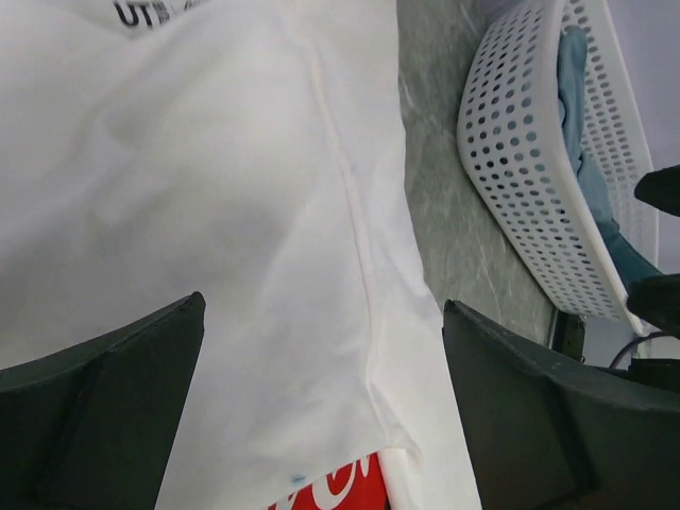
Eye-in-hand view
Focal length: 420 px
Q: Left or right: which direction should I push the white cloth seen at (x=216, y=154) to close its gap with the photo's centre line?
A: Right
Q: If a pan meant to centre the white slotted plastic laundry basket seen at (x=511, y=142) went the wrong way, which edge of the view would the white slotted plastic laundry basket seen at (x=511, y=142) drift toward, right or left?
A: Right
